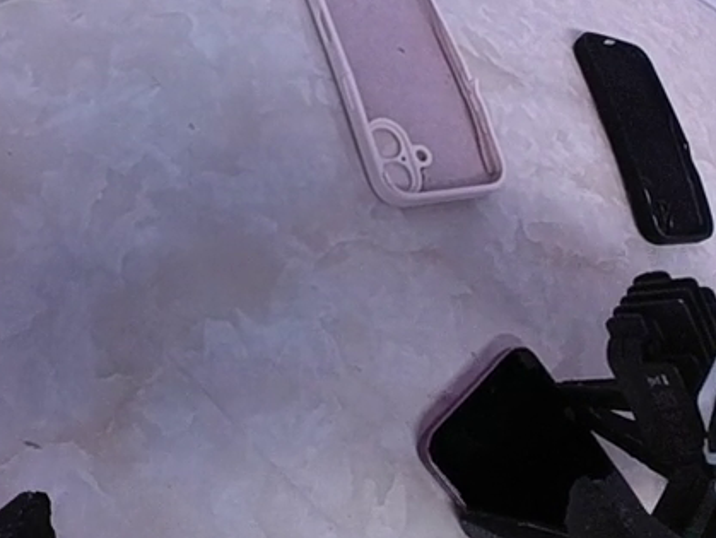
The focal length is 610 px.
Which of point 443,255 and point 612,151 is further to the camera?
point 612,151

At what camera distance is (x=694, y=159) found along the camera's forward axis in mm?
394

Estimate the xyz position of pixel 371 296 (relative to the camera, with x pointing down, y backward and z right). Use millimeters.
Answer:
(12, -256, 6)

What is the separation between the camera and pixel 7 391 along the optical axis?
0.611ft

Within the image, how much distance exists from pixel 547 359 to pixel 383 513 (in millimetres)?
111

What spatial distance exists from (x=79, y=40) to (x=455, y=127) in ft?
0.618

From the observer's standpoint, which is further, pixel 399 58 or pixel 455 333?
pixel 399 58

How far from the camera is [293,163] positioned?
10.26 inches

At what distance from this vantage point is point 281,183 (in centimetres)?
25.5

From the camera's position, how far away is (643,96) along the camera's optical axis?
0.379 metres

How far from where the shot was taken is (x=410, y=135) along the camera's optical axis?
289 millimetres

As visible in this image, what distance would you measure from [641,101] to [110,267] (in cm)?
35.1

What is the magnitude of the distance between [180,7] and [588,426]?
0.905ft

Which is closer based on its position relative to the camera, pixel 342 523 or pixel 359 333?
pixel 342 523

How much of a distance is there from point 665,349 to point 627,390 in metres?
0.016

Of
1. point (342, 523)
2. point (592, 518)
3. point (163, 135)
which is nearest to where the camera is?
point (592, 518)

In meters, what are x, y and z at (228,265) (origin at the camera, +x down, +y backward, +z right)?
(-0.001, -0.235, -0.051)

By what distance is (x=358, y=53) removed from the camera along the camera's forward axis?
0.292m

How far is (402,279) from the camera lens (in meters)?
0.264

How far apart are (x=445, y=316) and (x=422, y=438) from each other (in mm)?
55

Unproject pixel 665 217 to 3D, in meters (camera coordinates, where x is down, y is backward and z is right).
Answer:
(-0.030, -0.351, 0.196)

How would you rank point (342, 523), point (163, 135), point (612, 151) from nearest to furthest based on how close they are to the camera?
point (342, 523) → point (163, 135) → point (612, 151)

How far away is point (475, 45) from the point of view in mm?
335
